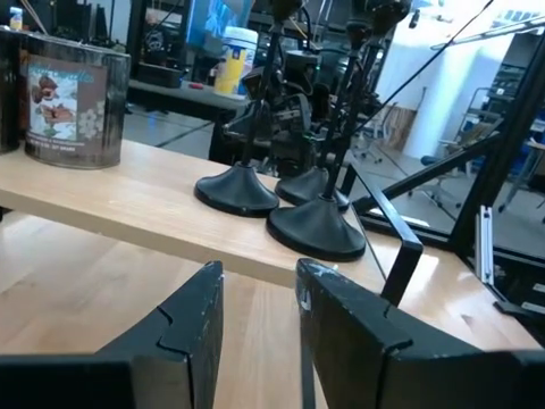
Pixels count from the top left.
Measured left/right from the fingertips, the black frame rail at (410, 250) sits 8.4 cm right.
The range from the camera to the black frame rail at (410, 250) is 18.4 cm.
